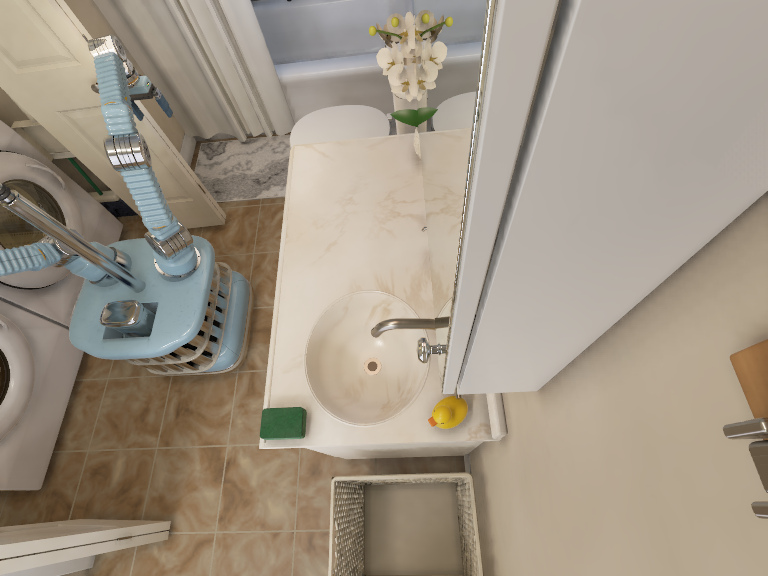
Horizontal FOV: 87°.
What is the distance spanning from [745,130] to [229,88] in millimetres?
2528

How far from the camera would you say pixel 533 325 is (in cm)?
32.4

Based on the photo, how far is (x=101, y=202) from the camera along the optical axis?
2291 millimetres

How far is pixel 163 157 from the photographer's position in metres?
1.81

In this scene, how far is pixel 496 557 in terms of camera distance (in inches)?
40.96

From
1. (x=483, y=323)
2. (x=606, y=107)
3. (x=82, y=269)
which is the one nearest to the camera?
(x=606, y=107)

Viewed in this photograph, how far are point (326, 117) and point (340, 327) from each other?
1.29m

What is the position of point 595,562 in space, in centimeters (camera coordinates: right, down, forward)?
(21.0, 27.2, 40.0)

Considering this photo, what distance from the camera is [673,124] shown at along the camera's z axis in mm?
143

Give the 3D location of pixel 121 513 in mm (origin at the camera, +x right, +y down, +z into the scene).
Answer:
(-1095, 941, 1684)

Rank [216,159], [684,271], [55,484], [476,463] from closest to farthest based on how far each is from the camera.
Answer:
[684,271] < [476,463] < [55,484] < [216,159]

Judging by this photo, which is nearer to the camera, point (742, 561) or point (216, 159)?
point (742, 561)

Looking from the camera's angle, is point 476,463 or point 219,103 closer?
point 476,463

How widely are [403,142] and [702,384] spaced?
1.15 meters

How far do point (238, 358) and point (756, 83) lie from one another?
1.93 meters

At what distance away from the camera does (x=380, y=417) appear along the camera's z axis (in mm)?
960

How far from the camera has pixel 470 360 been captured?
0.41m

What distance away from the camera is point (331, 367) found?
3.487 ft

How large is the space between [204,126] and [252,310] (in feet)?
4.09

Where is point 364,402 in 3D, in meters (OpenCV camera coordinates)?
(-0.050, 0.292, 1.030)

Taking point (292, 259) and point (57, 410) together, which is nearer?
point (292, 259)

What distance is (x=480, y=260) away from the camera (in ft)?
0.75

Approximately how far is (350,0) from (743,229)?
290.7 cm
